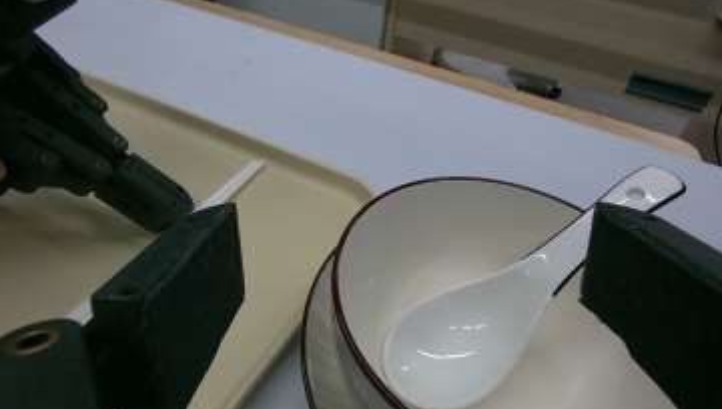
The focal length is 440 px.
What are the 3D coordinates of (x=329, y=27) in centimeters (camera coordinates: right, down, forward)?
(-10.6, -61.0, 149.0)

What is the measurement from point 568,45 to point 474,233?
49.88 inches

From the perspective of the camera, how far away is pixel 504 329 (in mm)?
158

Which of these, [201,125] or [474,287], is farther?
[201,125]

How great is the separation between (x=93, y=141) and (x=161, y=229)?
53mm

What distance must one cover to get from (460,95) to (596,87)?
103.8 centimetres

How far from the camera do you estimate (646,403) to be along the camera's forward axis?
0.136m

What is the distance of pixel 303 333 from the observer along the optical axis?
160 millimetres

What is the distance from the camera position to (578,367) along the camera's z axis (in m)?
0.162

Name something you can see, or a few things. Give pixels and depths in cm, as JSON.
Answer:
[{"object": "white spoon", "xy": [474, 327], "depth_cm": 16.2}, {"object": "white bowl", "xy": [434, 229], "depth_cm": 17.8}, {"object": "matching plate", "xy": [317, 357], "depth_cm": 15.1}]

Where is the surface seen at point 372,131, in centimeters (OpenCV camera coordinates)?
(0.9, -5.8, 34.6)

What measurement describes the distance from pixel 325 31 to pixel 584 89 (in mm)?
862

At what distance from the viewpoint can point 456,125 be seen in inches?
14.55

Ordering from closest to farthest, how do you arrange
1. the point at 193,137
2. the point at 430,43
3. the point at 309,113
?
the point at 193,137 < the point at 309,113 < the point at 430,43

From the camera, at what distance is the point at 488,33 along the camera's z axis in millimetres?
1310

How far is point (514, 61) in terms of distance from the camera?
1317 millimetres

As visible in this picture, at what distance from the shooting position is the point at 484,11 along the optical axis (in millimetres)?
1279

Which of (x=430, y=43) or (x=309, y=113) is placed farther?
(x=430, y=43)
